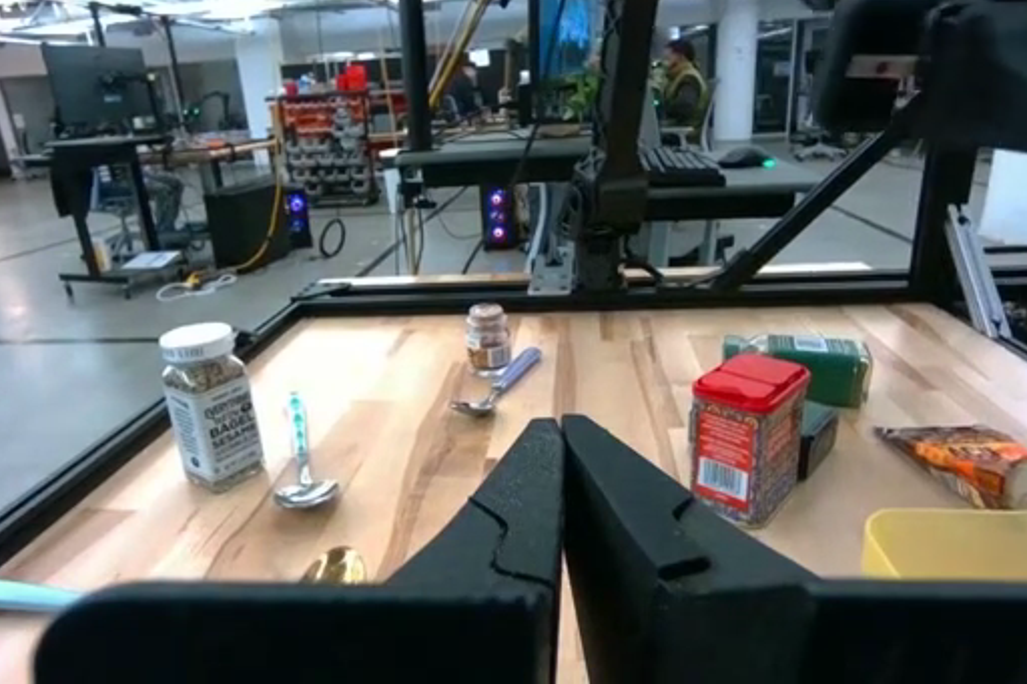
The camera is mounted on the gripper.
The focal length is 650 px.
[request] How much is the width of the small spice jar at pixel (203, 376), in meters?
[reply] 0.052 m
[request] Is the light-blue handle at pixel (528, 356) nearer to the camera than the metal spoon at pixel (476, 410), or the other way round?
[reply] the metal spoon
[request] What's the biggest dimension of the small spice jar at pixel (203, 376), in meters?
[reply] 0.114 m
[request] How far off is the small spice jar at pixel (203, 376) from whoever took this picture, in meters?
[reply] 0.425 m
